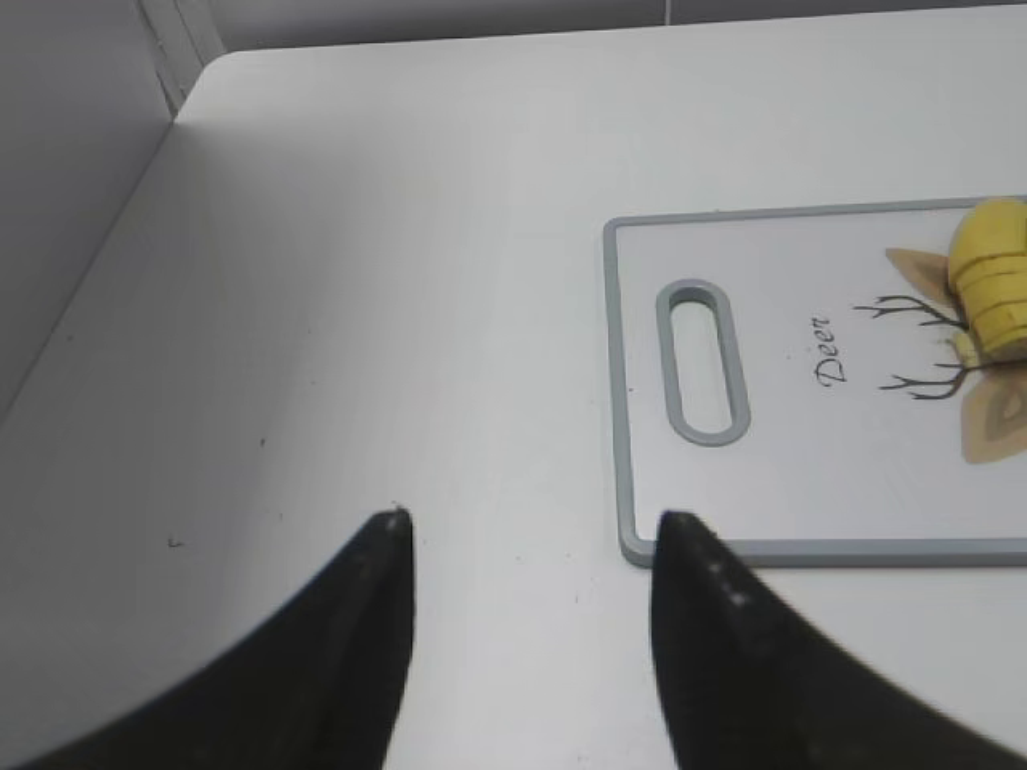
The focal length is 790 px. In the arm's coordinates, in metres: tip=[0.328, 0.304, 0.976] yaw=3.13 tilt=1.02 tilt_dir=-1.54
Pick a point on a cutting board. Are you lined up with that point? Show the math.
Cutting board: pixel (832, 461)
Going straight down, the gripper lands: below the picture
Offset right in the picture: about 0.130 m
Offset up in the picture: about 0.142 m
Picture right, in the arm's axes = (cos(yaw), sin(yaw)) = (cos(3.13), sin(3.13)) = (-1.000, 0.012)
Picture up, in the arm's axes = (-sin(yaw), cos(yaw)) = (-0.012, -1.000)
Move = offset right * picture right + offset up * picture up = 0.130 * (-1.000, 0.012) + 0.142 * (-0.012, -1.000) = (-0.132, -0.140) m
New position = tip + move = (0.328, 0.304) + (-0.132, -0.140) = (0.196, 0.164) m
Length of the move = sqrt((-0.132)^2 + (-0.140)^2) = 0.192 m
Lined up (within 0.02 m)? 0.192 >= 0.02, so no
